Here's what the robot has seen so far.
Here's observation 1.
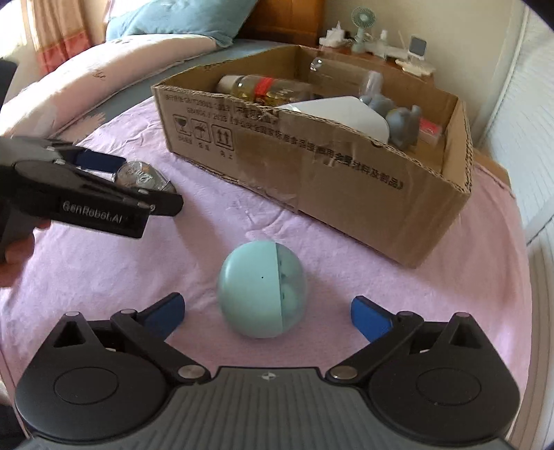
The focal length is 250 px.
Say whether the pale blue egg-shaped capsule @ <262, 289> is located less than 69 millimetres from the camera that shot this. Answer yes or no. No
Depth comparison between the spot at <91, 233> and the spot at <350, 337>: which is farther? The spot at <91, 233> is deeper.
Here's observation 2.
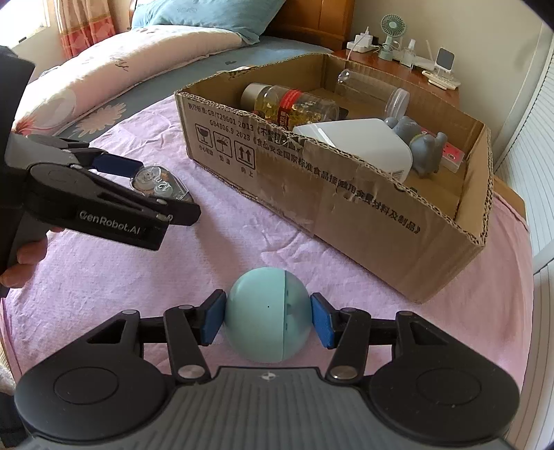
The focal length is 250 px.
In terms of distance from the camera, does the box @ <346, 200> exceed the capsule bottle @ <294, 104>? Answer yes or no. No
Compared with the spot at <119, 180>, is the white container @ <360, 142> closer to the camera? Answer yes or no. Yes
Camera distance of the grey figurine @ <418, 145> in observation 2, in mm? About 202 millimetres.
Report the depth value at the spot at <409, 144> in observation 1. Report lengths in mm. Somewhere near 219 millimetres.
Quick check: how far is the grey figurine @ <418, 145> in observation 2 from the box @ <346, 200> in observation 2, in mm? Looks like 128 millimetres.
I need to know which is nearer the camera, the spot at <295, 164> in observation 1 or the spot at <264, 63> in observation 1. the spot at <295, 164> in observation 1
